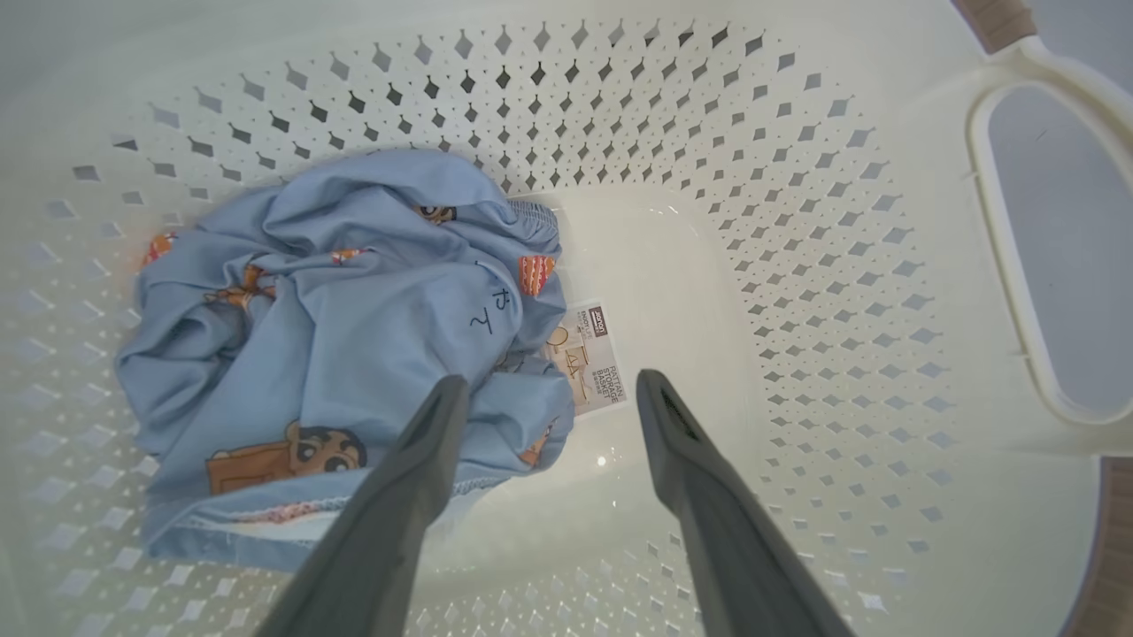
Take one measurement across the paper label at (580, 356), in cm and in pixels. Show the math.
Physical span ≈ 4.9 cm
Opposite edges: (568, 311), (595, 409)
Span in the image = sqrt((595 - 568)^2 + (409 - 311)^2) = 102 px
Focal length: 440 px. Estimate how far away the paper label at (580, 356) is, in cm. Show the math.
Distance = focal length * physical span / span in the image = 440 * 4.9 / 102 = 21.1 cm
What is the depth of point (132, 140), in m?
0.111
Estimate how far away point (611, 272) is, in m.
0.222
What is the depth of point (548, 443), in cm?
17.4
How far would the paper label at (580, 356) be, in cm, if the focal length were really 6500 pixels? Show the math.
Distance = focal length * physical span / span in the image = 6500 * 4.9 / 102 = 312.3 cm
